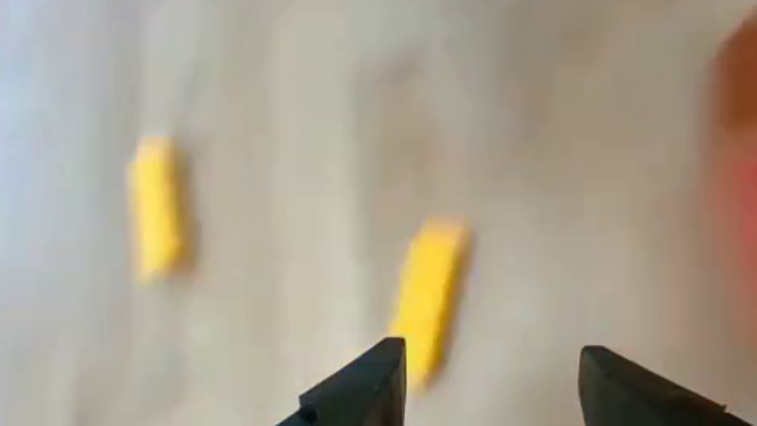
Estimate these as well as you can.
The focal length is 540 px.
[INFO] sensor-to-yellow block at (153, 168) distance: 31.3 centimeters
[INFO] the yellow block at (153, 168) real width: 2.7 centimeters
